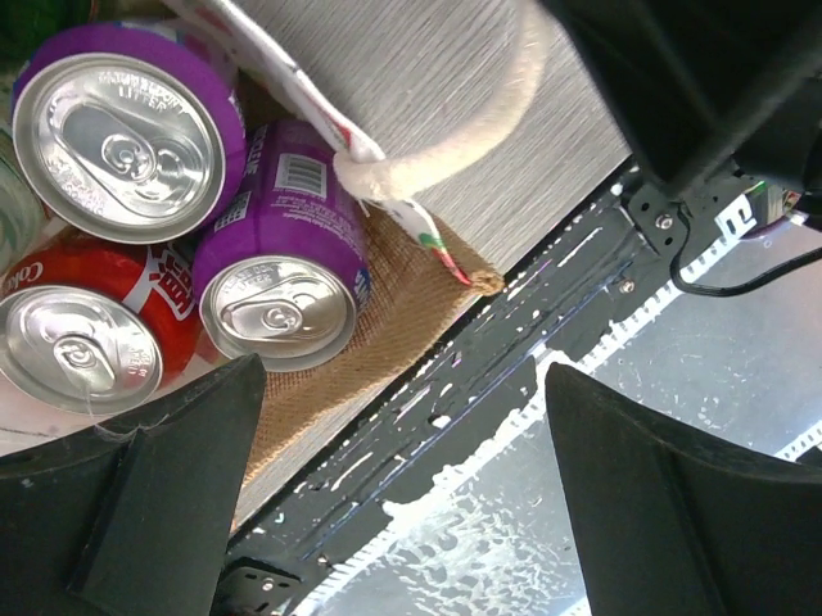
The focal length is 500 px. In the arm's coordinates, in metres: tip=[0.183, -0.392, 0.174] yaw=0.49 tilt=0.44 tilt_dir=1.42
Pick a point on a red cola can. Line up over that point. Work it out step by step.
Red cola can: pixel (78, 349)
Where the gripper would land: (373, 301)
Offset right in the picture ≈ -0.101 m
Offset up in the picture ≈ -0.009 m
Picture right, in the arm's axes = (cos(yaw), sin(yaw)) = (cos(0.49), sin(0.49)) = (0.882, 0.471)
Picture up, in the arm's axes = (-sin(yaw), cos(yaw)) = (-0.471, 0.882)
Move = offset right × picture right + offset up × picture up = -0.101 × (0.882, 0.471) + (-0.009) × (-0.471, 0.882) = (-0.085, -0.056) m
New position = tip + move = (0.183, -0.392) + (-0.085, -0.056) = (0.098, -0.448) m
Length of the move = √((-0.085)² + (-0.056)²) = 0.102 m
Already lined up (within 0.02 m)? 0.102 ≥ 0.02, so no
